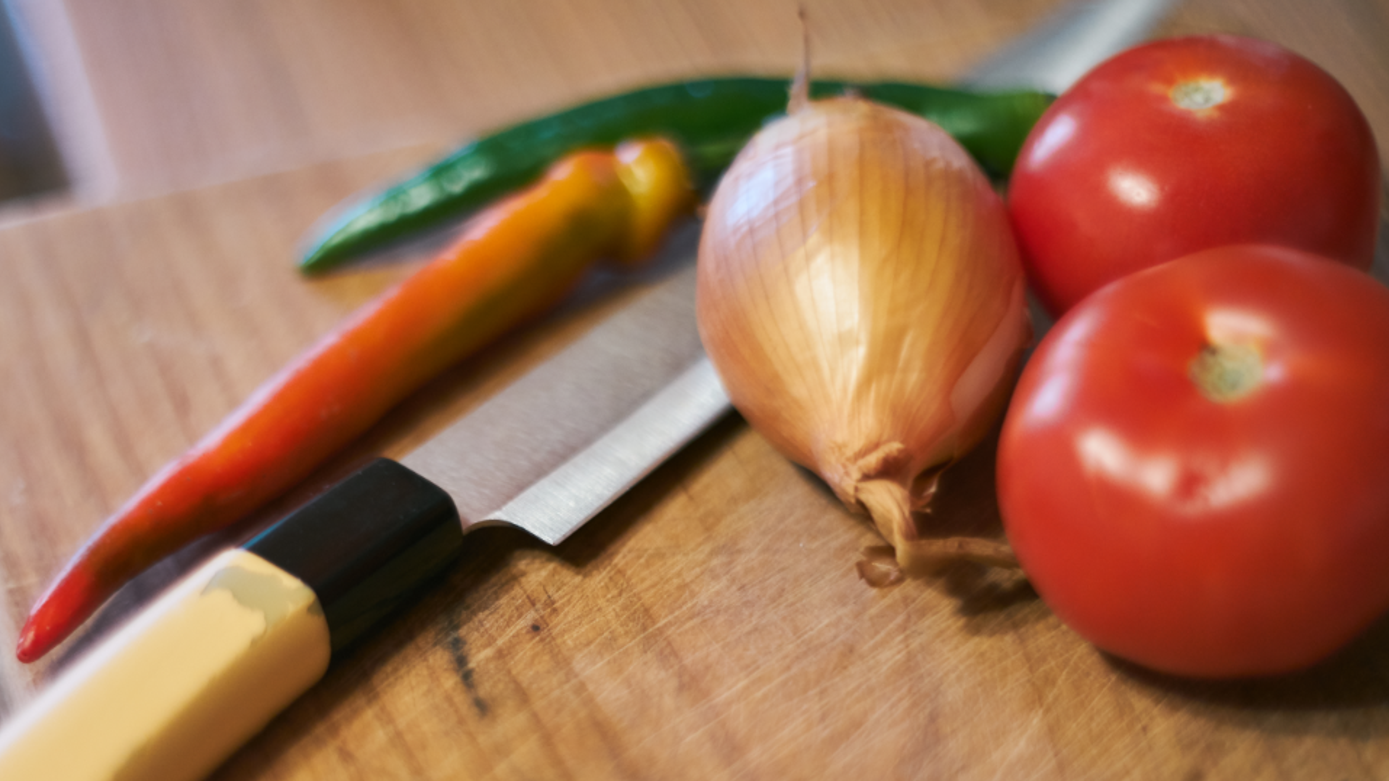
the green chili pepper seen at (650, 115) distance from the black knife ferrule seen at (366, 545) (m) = 0.141
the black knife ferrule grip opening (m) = 0.026
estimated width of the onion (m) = 0.051
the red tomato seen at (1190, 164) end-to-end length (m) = 0.060
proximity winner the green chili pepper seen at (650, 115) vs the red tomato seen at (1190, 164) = red tomato
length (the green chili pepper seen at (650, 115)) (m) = 0.154
